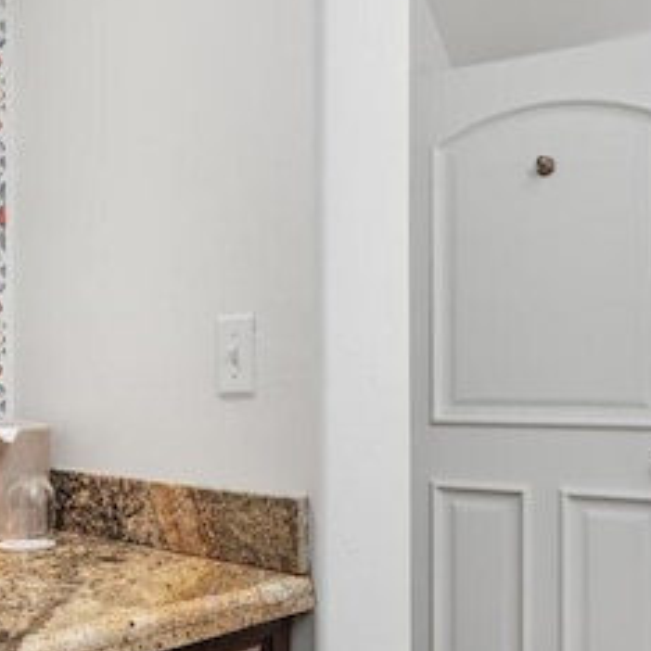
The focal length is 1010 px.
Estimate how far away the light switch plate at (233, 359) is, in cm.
141.8
